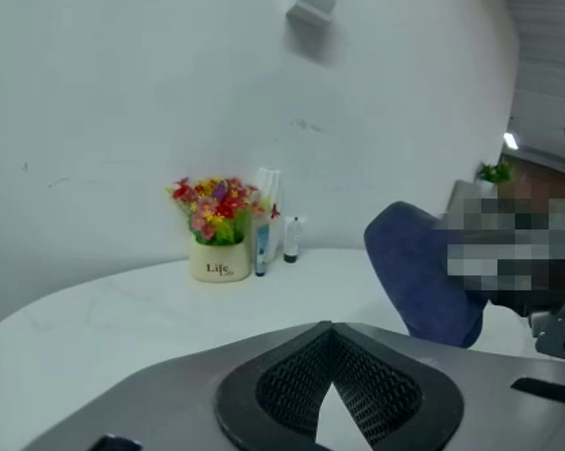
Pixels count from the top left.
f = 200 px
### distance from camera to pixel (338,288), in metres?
0.422 metres

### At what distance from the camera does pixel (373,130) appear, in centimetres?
51.2 centimetres

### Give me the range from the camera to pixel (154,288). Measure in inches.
14.4 inches

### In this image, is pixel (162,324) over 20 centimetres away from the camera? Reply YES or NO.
YES

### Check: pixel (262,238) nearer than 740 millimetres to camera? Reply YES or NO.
YES

